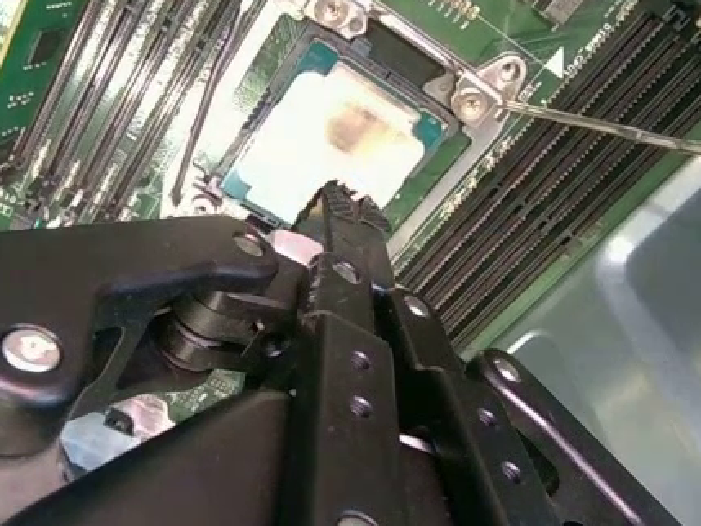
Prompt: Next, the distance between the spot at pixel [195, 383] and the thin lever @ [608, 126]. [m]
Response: 0.140 meters.

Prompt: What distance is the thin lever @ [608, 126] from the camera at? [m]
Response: 0.188 meters.

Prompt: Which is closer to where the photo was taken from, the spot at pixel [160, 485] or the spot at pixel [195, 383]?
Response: The spot at pixel [160, 485].

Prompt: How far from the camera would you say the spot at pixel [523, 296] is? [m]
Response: 0.223 meters.

